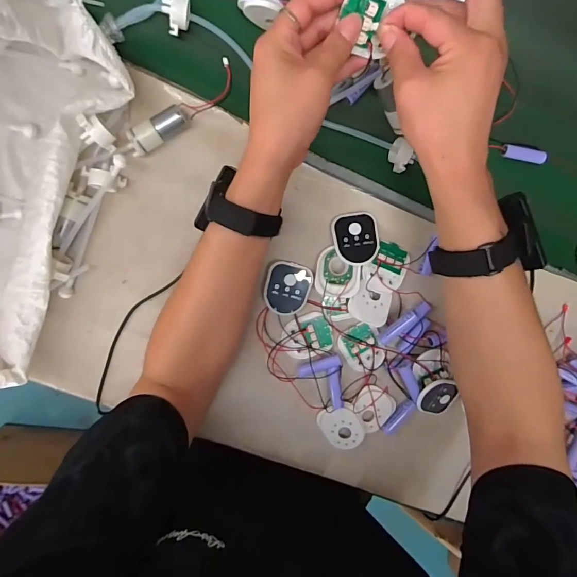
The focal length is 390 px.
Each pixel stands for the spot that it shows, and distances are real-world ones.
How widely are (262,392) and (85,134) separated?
320 mm

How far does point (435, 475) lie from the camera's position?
0.481 metres

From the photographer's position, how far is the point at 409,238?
43.7cm

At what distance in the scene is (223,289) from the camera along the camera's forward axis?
0.351 metres

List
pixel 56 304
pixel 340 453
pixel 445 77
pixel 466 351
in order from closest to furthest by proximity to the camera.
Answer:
pixel 445 77 < pixel 466 351 < pixel 56 304 < pixel 340 453

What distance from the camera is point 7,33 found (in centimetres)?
28.1

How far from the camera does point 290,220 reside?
1.391 feet

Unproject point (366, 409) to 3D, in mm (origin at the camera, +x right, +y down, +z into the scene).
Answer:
(93, 144, 460)

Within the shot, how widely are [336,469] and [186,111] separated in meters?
0.443

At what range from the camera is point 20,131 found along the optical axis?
1.229 ft

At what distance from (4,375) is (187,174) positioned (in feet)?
0.871

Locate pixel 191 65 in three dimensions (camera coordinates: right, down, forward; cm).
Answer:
(-10.6, -24.5, 42.3)

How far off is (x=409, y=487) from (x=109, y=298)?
42.5 centimetres

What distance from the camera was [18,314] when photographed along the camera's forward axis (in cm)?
36.5

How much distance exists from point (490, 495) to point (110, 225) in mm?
435

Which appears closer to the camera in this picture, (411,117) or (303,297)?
(411,117)

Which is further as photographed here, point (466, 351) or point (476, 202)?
point (466, 351)

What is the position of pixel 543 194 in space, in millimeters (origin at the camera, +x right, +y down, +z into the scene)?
(334, -123, 505)

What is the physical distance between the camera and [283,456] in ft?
1.512

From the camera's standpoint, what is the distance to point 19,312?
36.6 centimetres

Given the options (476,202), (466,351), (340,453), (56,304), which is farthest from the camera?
(340,453)

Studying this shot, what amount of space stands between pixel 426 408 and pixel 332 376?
117 millimetres
